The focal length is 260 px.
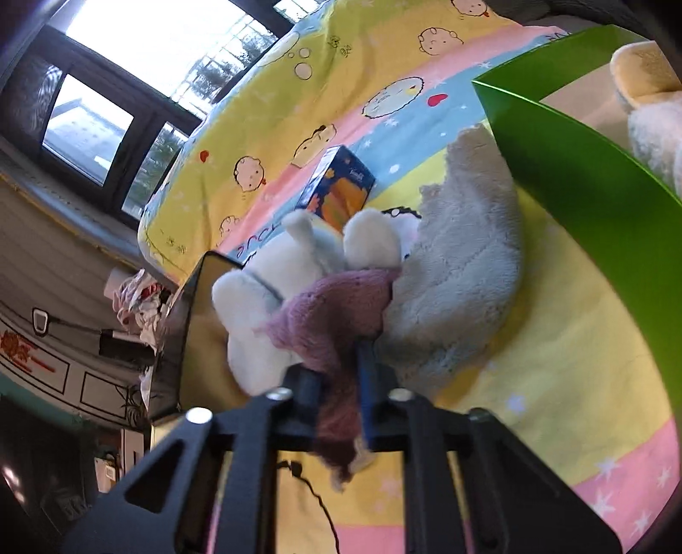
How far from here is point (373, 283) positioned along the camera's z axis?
124mm

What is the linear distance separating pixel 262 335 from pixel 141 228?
0.674 meters

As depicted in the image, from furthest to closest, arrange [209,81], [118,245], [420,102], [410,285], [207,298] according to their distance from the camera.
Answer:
[118,245], [209,81], [420,102], [207,298], [410,285]

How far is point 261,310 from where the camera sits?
0.126m

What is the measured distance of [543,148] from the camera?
0.077 metres

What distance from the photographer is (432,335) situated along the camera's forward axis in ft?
0.372

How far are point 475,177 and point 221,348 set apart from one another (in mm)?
175

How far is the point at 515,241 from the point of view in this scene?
4.21 inches

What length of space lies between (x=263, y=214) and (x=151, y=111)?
0.980 meters

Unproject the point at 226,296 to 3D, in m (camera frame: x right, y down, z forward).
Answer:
(-0.063, 0.009, 0.134)

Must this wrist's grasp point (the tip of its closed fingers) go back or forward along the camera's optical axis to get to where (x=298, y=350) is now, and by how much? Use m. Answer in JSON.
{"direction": "back", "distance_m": 0.028}

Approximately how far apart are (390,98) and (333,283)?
30.1 centimetres

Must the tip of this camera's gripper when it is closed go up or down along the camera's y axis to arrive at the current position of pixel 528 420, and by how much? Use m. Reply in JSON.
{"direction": "down", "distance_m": 0.026}

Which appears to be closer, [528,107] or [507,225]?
[528,107]

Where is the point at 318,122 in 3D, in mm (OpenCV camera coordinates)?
(-41, -265, 384)

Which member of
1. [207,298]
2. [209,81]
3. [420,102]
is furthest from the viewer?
[209,81]

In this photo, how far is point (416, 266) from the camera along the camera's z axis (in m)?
0.139

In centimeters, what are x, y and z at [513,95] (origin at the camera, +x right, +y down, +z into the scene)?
(7.0, -7.6, 7.0)

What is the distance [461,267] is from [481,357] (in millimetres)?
47

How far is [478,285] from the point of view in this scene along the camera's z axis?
0.377 ft

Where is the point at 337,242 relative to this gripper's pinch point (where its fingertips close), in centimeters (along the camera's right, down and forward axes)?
(-0.4, -5.7, 1.7)

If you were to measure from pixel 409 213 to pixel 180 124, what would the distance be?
1149 millimetres

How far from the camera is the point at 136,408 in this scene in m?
1.507

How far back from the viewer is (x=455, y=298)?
11.6 centimetres

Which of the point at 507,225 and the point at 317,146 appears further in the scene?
the point at 317,146

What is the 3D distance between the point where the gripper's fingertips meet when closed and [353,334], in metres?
0.019

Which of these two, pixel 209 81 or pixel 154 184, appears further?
pixel 154 184
